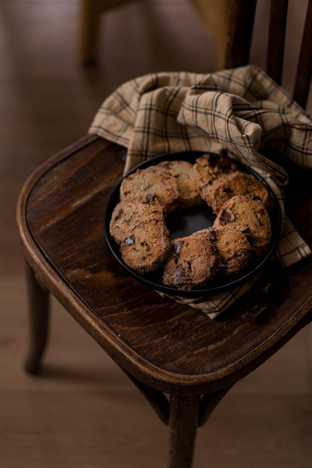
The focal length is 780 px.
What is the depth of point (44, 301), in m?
1.148
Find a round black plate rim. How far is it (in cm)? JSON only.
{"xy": [172, 289], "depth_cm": 88.8}
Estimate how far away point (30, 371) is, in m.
1.317
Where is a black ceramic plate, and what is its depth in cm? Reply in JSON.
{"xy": [186, 228], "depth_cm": 95.6}
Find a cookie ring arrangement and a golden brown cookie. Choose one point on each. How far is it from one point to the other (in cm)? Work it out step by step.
Cookie ring arrangement: at (204, 244), depth ≈ 89.5 cm
Golden brown cookie: at (238, 189), depth ≈ 95.6 cm
Gap across the image ≈ 8.1 cm
Depth gap = 95.6 − 89.5 = 6.1 cm
Total distance = √(gap across the image² + depth gap²) = √(8.1² + 6.1²) = 10.1 cm
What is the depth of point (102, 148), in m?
1.067
